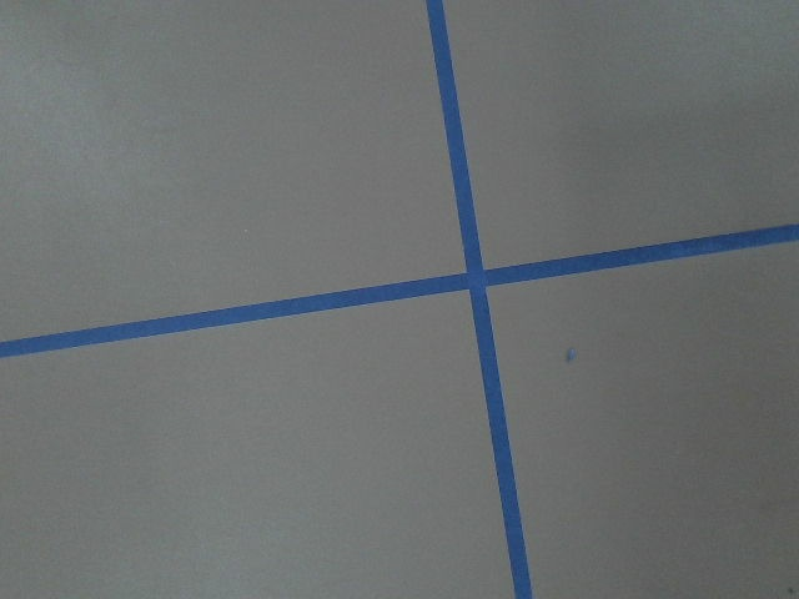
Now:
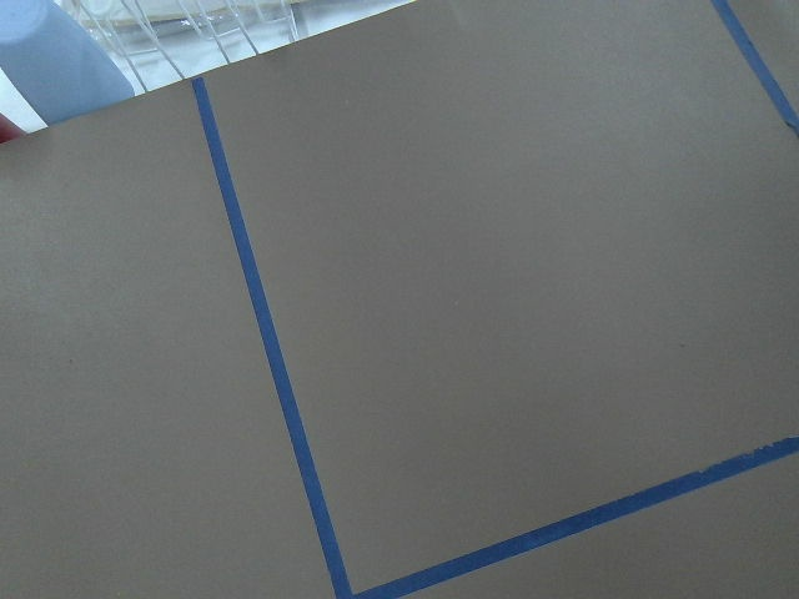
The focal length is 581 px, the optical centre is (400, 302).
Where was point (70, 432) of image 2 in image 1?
[203, 65]
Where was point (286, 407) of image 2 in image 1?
[439, 76]
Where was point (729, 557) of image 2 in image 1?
out of view
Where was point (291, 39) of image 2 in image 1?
out of view
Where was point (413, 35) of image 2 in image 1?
out of view
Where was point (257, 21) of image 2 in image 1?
out of view
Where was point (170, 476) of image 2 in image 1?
[306, 126]
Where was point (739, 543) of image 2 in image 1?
out of view
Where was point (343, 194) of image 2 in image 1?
out of view
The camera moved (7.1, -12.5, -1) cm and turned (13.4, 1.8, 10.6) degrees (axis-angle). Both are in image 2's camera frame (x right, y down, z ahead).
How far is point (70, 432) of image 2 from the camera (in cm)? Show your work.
In image 1: (203, 65)
Lens distortion: small
With the camera's turn undone = (203, 65) rotated by (-13.4, -1.8, -10.6) degrees = (168, 249)
Disparity in y = 249 - 432 = -183 px
Pixels from centre = 249 - 302 = -53 px
Depth = (focal length × move down - pixels from centre × move ahead) / disparity = (581 × (-12.5) - (-53) × (-1)) / (-183) = (-7262.5 - 53) / (-183) = -7315.5 / (-183) = 40.0 cm
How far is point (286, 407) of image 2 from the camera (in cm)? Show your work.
In image 1: (439, 76)
Lens distortion: small
With the camera's turn undone = (439, 76) rotated by (-13.4, -1.8, -10.6) degrees = (391, 220)
Disparity in y = 220 - 407 = -187 px
Pixels from centre = 220 - 302 = -82 px
Depth = (focal length × move down - pixels from centre × move ahead) / disparity = (581 × (-12.5) - (-82) × (-1)) / (-187) = (-7262.5 - 82) / (-187) = -7344.5 / (-187) = 39.3 cm
